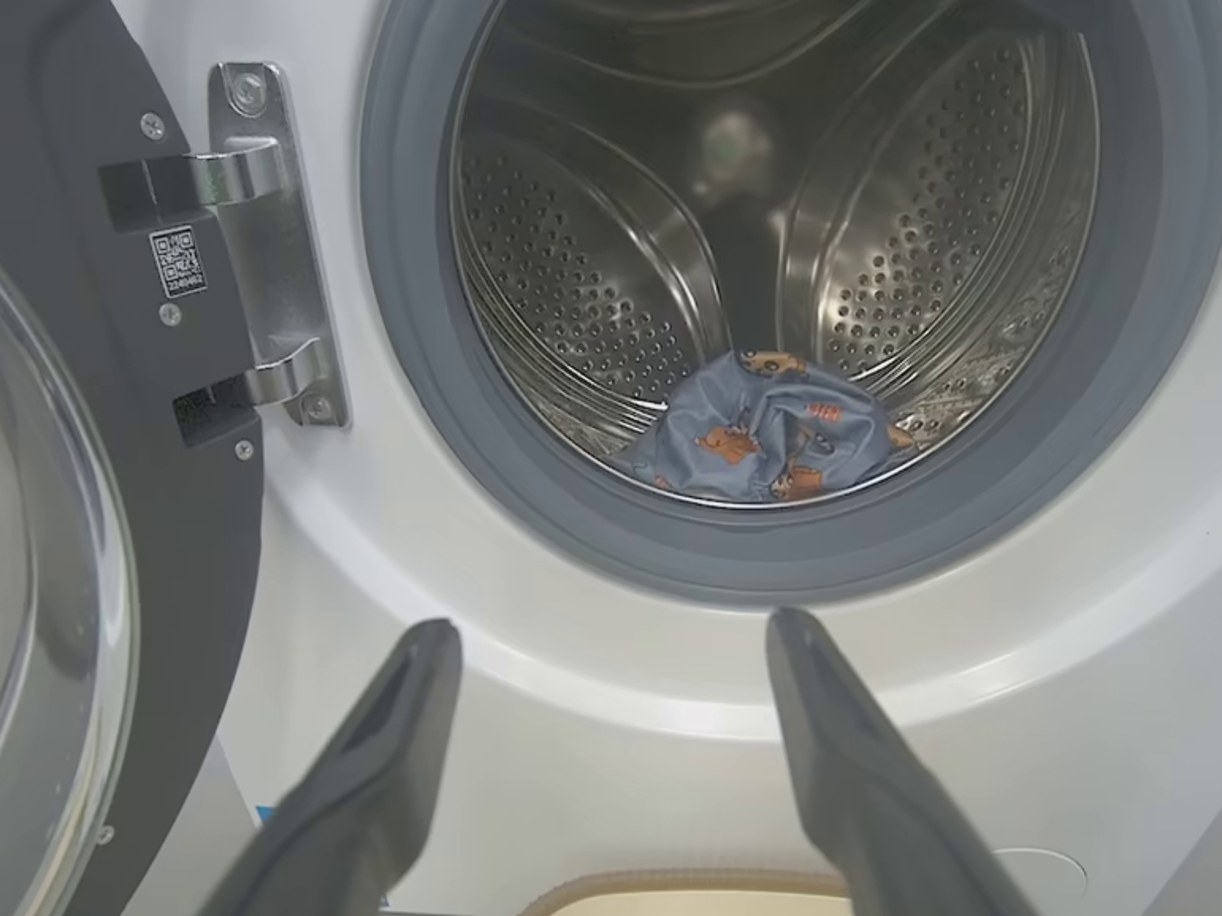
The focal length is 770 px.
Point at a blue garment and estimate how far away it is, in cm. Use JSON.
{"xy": [772, 431], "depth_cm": 44.6}
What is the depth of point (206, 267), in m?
0.247
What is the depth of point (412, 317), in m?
0.302
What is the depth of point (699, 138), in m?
0.549
